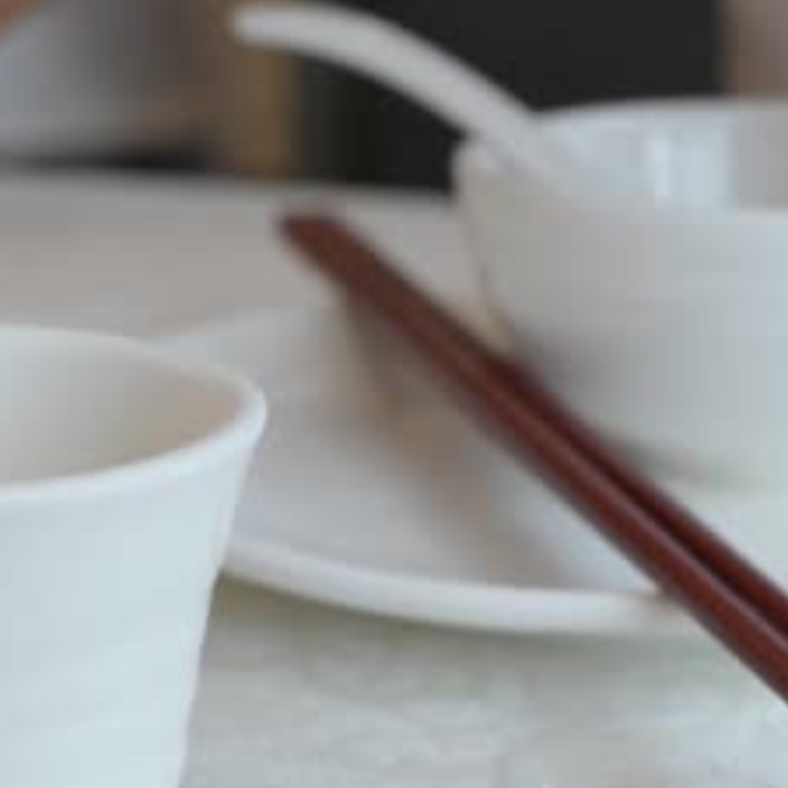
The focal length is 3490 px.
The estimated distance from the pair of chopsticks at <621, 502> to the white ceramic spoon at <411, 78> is 0.138 meters.
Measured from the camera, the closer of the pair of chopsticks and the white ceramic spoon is the pair of chopsticks.
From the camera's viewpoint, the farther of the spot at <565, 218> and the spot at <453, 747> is the spot at <565, 218>.
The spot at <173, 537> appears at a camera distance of 0.405 meters.
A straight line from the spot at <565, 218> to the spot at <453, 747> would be 0.110 meters long.
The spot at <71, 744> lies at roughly 0.408 meters from the camera.
